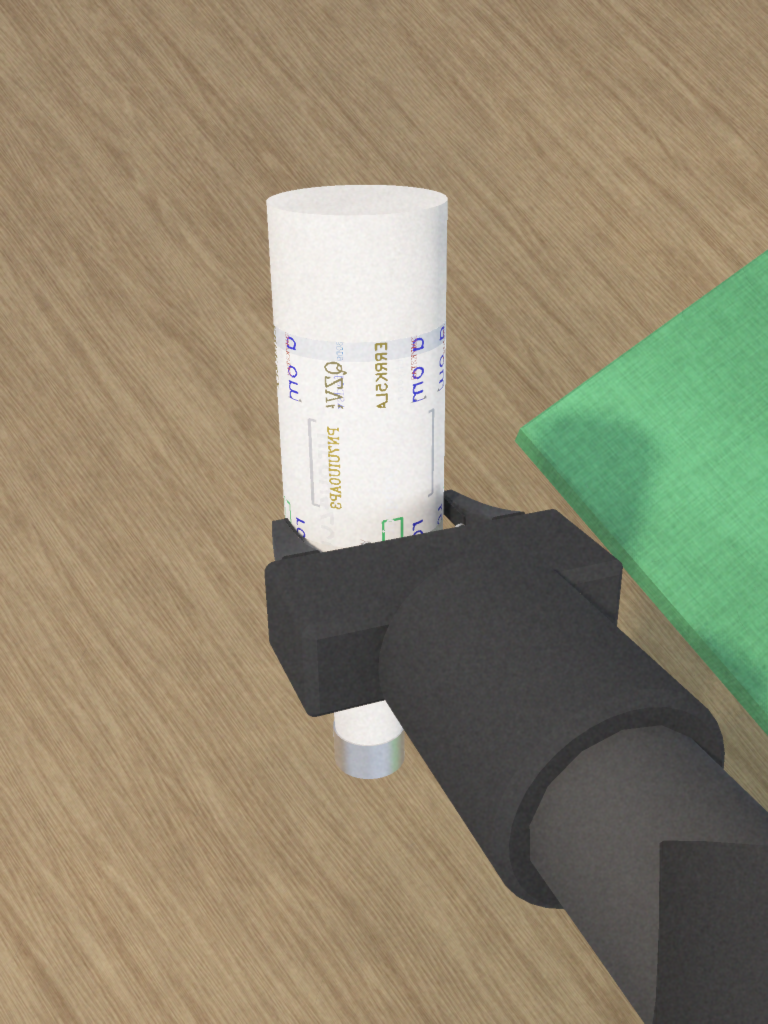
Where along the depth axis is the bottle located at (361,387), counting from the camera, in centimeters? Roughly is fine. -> 35 centimetres
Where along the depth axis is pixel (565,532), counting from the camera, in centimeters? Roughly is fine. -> 35 centimetres
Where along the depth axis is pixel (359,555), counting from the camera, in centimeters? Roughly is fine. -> 33 centimetres
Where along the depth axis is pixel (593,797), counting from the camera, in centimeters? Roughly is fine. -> 23 centimetres
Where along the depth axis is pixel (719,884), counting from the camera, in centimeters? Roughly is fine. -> 18 centimetres
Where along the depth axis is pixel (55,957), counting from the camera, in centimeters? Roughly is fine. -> 149 centimetres
